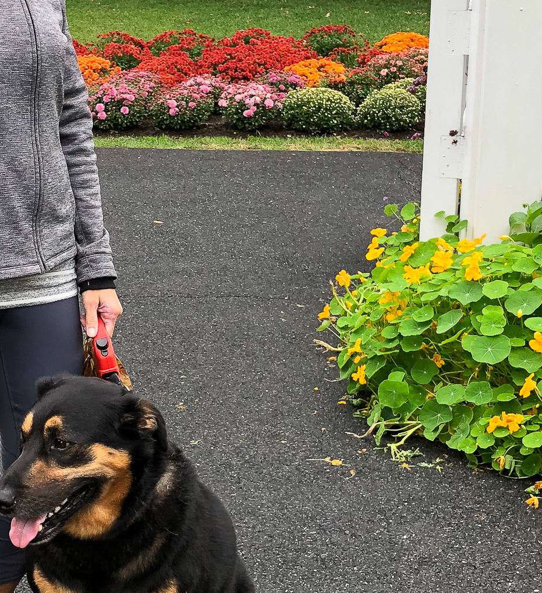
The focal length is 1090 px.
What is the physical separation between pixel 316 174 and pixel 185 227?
145 cm

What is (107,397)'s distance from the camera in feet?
7.13

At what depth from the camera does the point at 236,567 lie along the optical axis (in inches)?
103

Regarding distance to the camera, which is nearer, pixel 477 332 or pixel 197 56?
pixel 477 332

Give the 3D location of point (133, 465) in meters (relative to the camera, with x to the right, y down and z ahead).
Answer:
(-0.28, 0.33, 2.22)

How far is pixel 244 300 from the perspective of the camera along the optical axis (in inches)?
207

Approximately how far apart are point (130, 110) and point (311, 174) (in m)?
2.00

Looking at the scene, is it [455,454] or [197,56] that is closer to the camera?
[455,454]

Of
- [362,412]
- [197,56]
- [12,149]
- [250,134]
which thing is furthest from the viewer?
[197,56]

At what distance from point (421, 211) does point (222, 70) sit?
517 centimetres

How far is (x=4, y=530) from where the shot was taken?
2.46 metres

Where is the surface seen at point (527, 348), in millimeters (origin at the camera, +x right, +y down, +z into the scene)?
(854, 162, 3885)

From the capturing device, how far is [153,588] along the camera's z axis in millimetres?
2287

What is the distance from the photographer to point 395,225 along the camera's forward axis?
21.3 feet

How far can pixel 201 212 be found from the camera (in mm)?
6594

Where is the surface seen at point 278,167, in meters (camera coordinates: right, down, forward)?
(0.05, -0.89, 7.58)

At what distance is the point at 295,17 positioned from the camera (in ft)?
47.5

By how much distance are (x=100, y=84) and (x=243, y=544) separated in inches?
242

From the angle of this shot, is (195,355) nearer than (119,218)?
Yes

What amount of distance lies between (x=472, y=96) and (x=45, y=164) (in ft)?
8.58

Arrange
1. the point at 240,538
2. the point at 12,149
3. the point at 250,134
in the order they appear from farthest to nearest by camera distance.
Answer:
the point at 250,134 → the point at 240,538 → the point at 12,149

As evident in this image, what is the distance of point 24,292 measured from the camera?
2.25m

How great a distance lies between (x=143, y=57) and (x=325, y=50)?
70.5 inches
